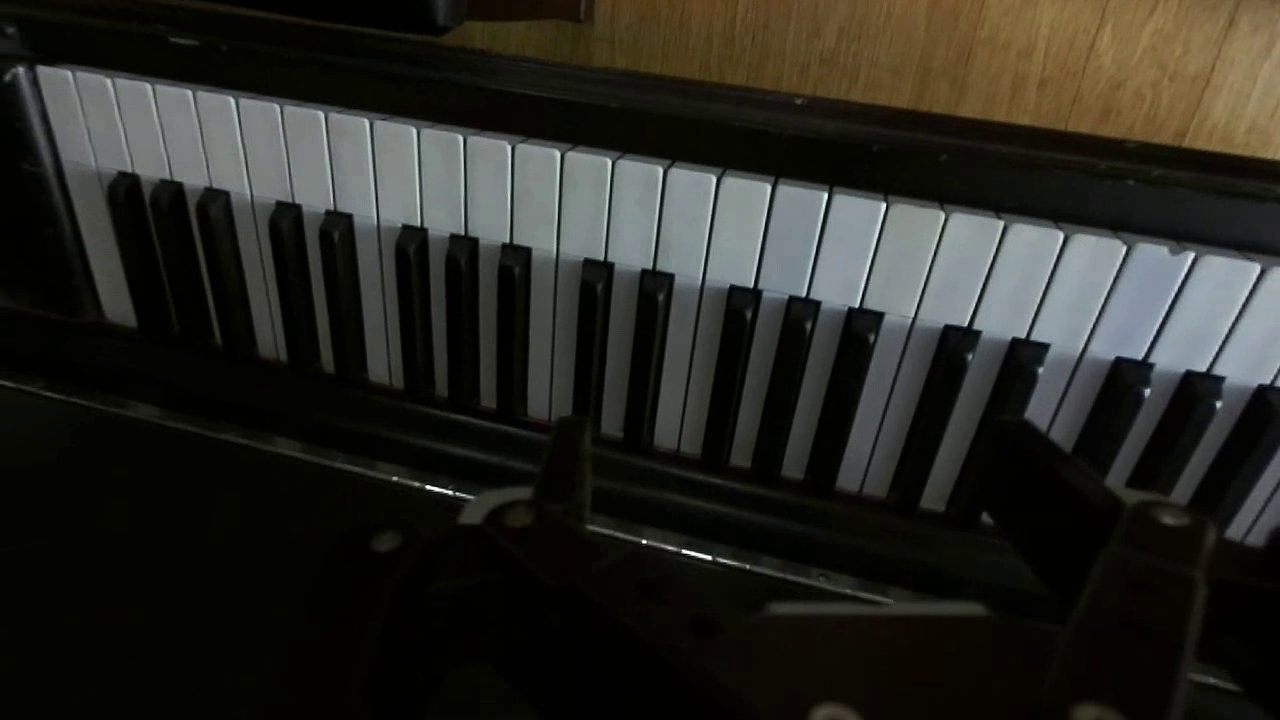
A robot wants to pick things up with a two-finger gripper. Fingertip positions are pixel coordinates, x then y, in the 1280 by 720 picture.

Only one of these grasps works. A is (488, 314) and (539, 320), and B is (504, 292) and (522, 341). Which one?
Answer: A

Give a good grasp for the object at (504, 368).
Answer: [[489, 325], [538, 337]]

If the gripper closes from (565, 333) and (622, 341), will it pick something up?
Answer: Yes

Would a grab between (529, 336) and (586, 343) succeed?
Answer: No

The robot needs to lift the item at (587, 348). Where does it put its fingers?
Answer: [[588, 409], [596, 255]]

